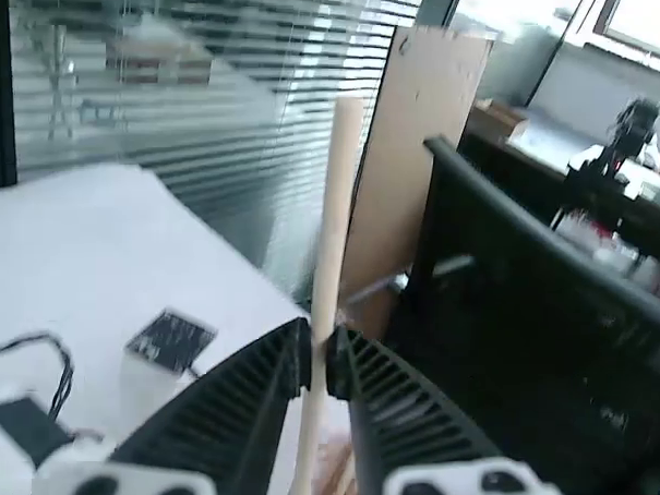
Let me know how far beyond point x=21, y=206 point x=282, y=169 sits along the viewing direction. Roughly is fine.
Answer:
0.49 meters
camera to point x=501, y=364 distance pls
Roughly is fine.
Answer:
0.71 meters
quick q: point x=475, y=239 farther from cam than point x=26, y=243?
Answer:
Yes
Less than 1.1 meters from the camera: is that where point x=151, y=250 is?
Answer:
Yes
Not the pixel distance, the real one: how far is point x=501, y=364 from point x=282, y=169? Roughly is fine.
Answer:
0.63 meters
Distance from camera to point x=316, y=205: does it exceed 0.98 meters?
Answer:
Yes
